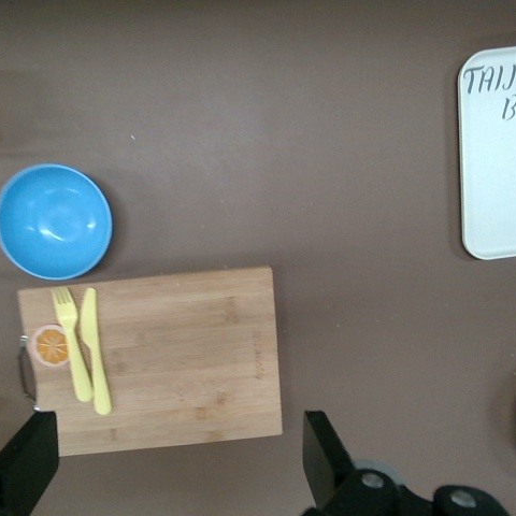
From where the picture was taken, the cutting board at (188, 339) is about 0.549 meters away.
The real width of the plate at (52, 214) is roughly 0.136 meters.
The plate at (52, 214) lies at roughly 0.519 meters from the camera.
